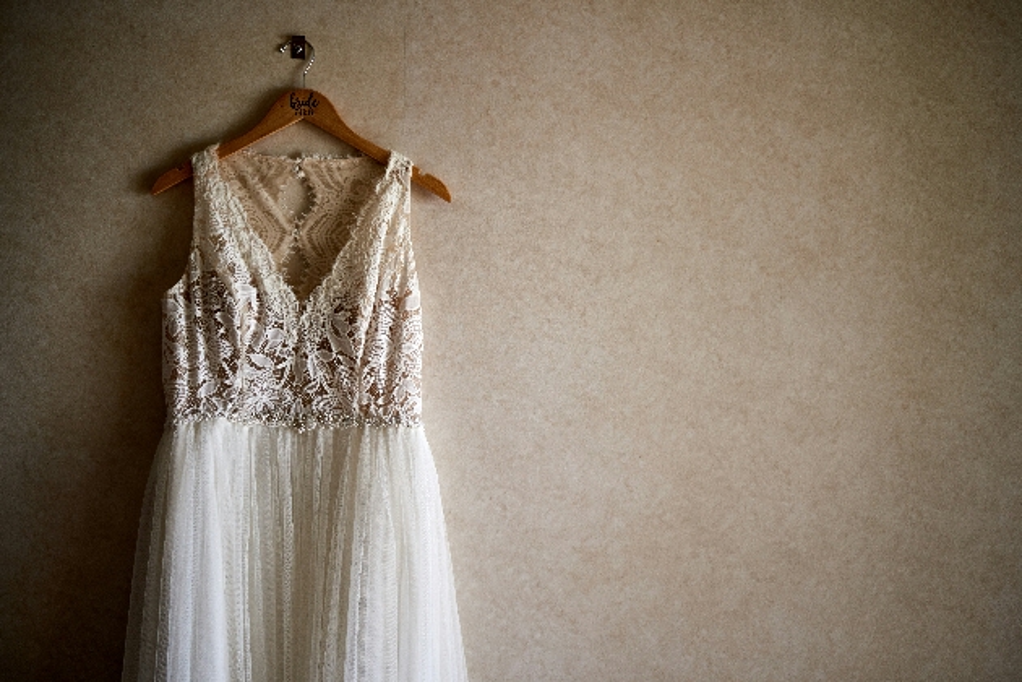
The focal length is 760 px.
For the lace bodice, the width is 392 mm.
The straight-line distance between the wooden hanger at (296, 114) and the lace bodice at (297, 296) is 280 mm.
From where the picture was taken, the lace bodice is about 1147 mm away.
